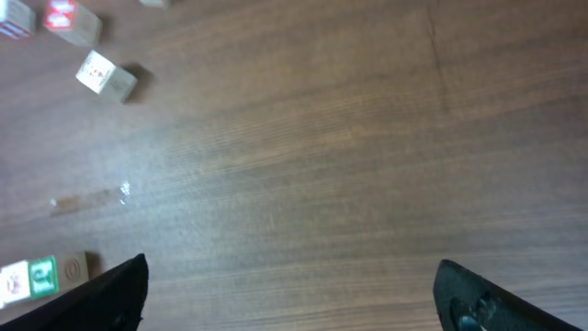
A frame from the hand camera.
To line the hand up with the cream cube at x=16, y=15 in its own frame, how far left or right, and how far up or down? left 299 millimeters, up 85 millimeters
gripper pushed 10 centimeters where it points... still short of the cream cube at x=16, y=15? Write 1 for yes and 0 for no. 1
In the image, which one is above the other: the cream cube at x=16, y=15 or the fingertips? the cream cube at x=16, y=15
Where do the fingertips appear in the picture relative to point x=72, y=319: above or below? above
